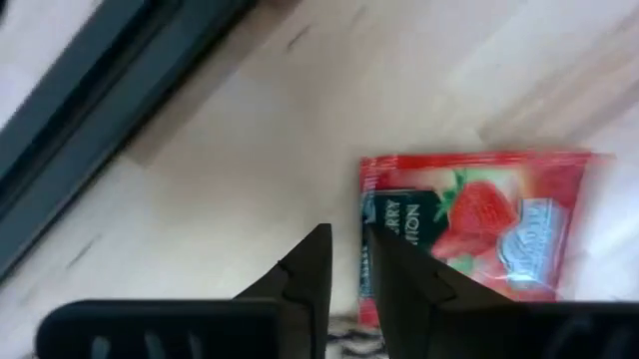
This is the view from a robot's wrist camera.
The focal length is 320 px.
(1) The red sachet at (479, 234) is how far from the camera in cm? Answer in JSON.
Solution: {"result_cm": 10.9}
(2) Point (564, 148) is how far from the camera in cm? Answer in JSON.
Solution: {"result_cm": 10.6}
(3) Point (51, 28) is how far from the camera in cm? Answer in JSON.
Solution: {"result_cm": 7.7}
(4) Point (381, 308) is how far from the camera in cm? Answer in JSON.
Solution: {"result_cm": 8.8}
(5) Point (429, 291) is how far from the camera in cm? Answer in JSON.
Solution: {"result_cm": 6.2}
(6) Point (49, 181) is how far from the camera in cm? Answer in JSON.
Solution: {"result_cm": 9.0}
